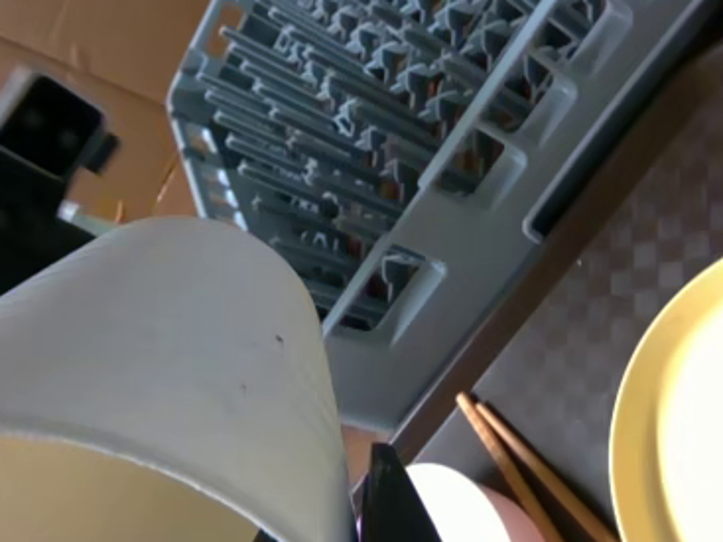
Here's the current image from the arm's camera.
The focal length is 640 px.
> How far off is the spot at pixel (174, 456) from whoever took this picture?
about 6.0 centimeters
> I want to know how far the spot at pixel (645, 483) is from the camera.
about 28.0 centimeters
> Estimate the camera's range to the spot at pixel (385, 103).
about 49.3 centimeters
> how far away is the spot at pixel (127, 314) from the camera in this shot
about 8.7 centimeters
